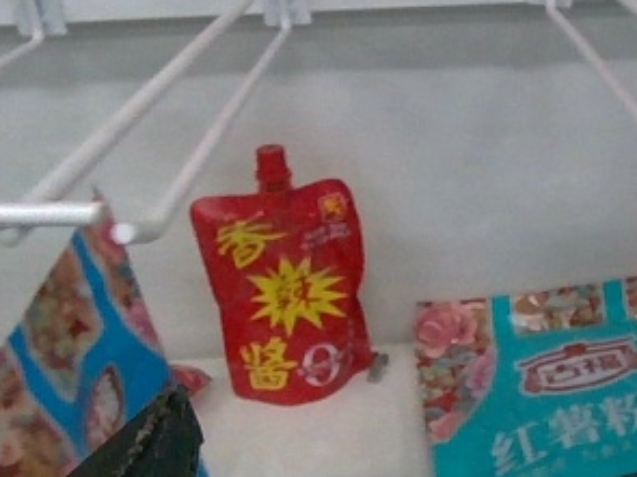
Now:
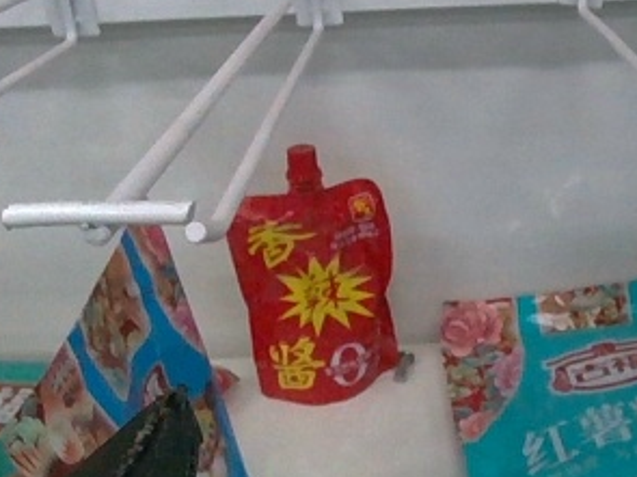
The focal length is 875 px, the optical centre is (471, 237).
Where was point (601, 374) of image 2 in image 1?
[572, 375]
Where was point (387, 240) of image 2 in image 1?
[359, 241]
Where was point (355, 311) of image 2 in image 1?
[327, 312]
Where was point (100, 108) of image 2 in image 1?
[70, 108]
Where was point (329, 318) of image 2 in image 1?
[300, 318]
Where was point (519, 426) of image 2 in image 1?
[489, 427]
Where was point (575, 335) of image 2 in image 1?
[548, 336]
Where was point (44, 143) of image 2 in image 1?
[14, 142]
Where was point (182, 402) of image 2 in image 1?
on the gripper
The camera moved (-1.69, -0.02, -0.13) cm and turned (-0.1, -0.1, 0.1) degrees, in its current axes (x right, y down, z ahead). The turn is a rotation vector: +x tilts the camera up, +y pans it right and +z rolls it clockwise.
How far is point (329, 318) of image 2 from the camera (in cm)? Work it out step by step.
In image 1: (300, 318)
Lens distortion: small
Without the rotation = (300, 318) rotated by (0.1, 0.1, -0.1) degrees = (302, 317)
Shift in x = 302 - 329 = -27 px
Pixels from centre = 302 - 471 = -169 px
Depth = (focal length · move right - pixels from centre · move ahead) / shift = (875 · (-1.69) - (-169) · (-0.13)) / (-27) = (-1478.75 - 21.97) / (-27) = -1500.72 / (-27) = 55.6 cm
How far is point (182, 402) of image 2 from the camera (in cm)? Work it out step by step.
In image 1: it moves with the camera, so can't triangulate
Depth ≈ 9.8 cm
